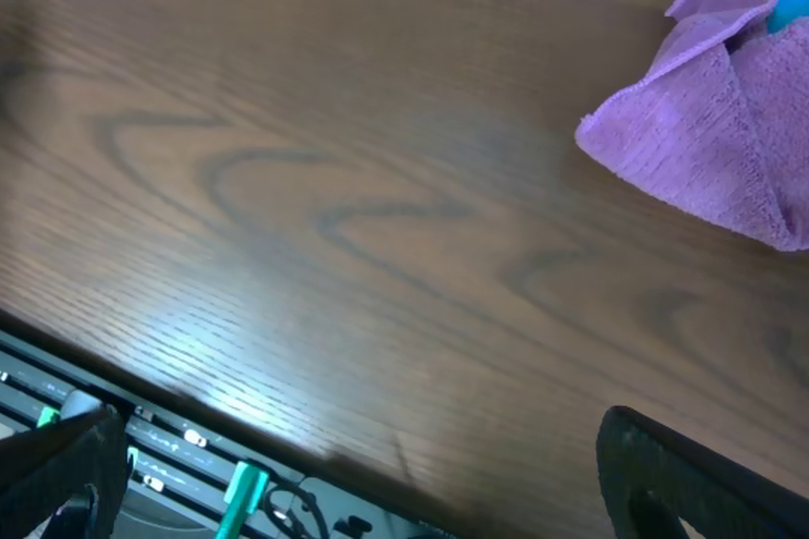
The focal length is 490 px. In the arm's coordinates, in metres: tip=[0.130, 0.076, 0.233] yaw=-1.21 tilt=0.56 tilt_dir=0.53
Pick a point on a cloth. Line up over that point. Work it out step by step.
Cloth: at (716, 134)
Going straight down, the gripper lands at: (394, 360)
Offset right in the image: about 0.186 m
Offset up in the image: about 0.134 m
Image right, in the arm's axes = (cos(yaw), sin(yaw)) = (cos(-1.21), sin(-1.21)) = (0.353, -0.936)
Image up, in the arm's axes = (-sin(yaw), cos(yaw)) = (0.936, 0.353)
Move = offset right * image right + offset up * image up = 0.186 * (0.353, -0.936) + 0.134 * (0.936, 0.353) = (0.191, -0.127) m
Goal = tip + move = (0.130, 0.076) + (0.191, -0.127) = (0.321, -0.051) m
Distance to move = sqrt(0.191^2 + (-0.127)^2) = 0.229 m
Lined up already (within 0.02 m)? 0.229 >= 0.02, so no
